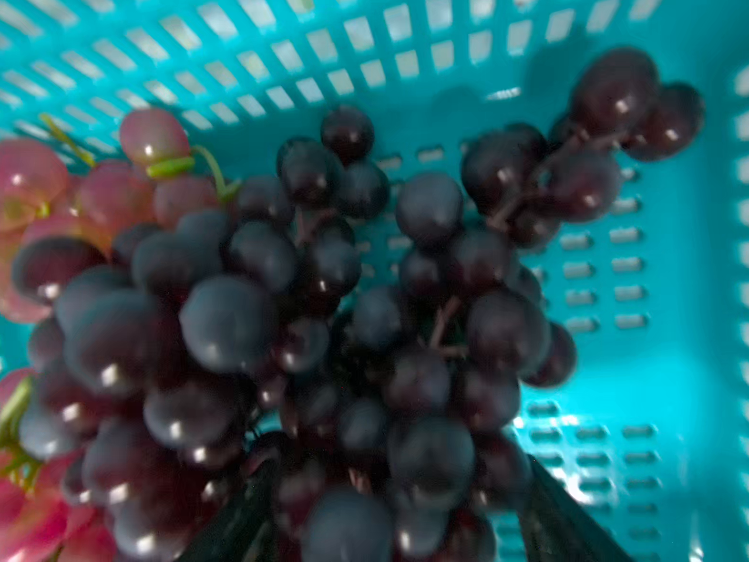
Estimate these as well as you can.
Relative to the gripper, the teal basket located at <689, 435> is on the right.
